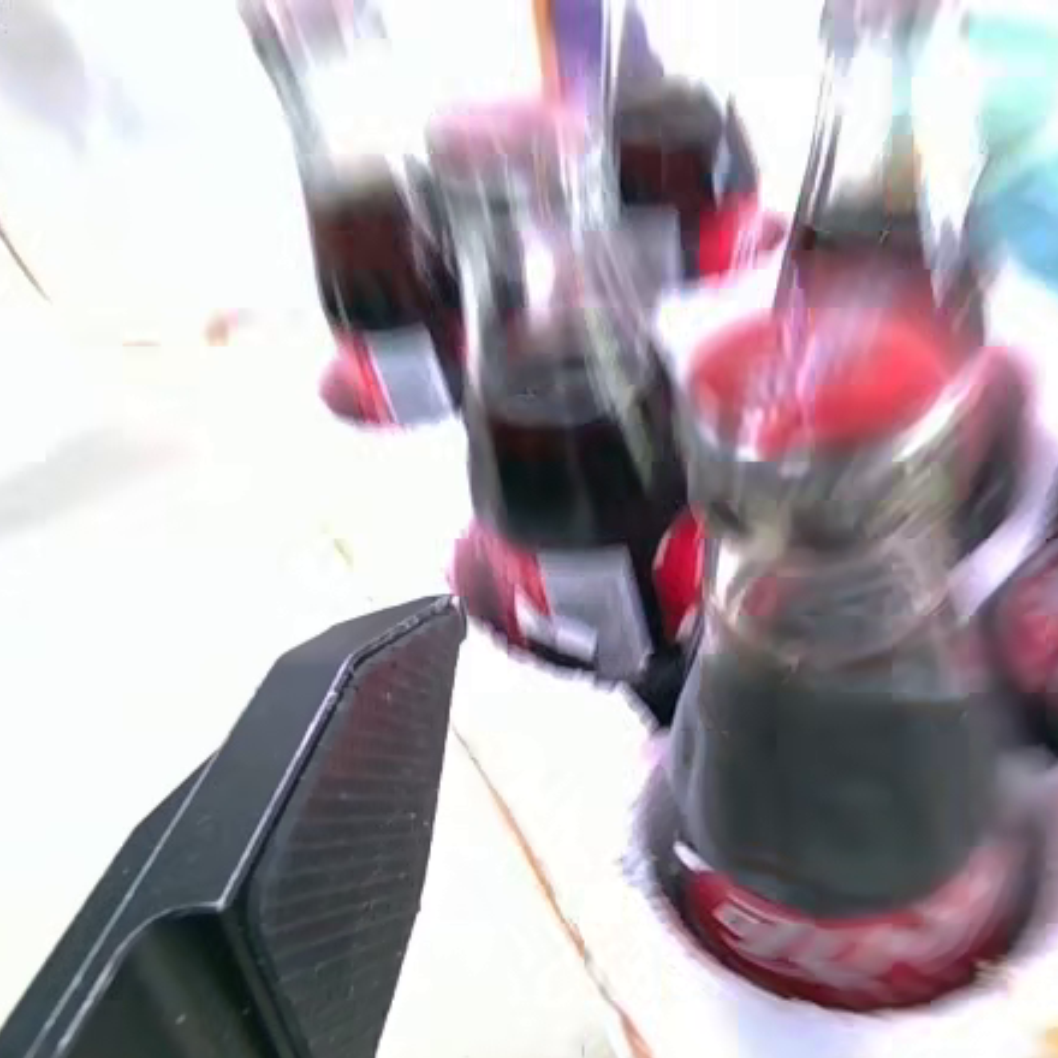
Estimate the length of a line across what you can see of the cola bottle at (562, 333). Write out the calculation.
Physical size: about 10.1 cm
Edge pixels: (550, 104), (581, 669)
Apparent size = sqrt((581 - 550)^2 + (669 - 104)^2) = 566 px
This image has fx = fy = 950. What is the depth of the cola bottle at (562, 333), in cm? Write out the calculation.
Distance from the camera = focal length * physical size / apparent size = 950 * 10.1 / 566 = 17.0 cm
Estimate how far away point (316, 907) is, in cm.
6.5
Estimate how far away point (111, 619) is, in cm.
34.4
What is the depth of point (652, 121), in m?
0.249
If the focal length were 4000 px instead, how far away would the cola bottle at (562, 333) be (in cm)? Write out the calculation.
Distance from the camera = focal length * physical size / apparent size = 4000 * 10.1 / 566 = 71.4 cm
